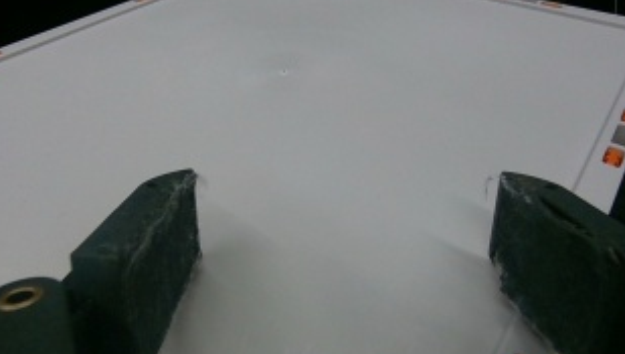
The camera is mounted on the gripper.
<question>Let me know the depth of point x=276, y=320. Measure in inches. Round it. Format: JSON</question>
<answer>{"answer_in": 4}</answer>
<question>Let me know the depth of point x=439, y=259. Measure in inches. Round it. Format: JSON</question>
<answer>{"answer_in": 4}</answer>
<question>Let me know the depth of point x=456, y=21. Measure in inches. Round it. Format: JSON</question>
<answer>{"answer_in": 8}</answer>
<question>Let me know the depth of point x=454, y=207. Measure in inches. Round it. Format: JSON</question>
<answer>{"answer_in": 4}</answer>
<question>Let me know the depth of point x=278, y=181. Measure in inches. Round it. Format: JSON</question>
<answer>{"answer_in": 5}</answer>
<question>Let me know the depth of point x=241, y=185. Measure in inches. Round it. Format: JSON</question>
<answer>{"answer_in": 5}</answer>
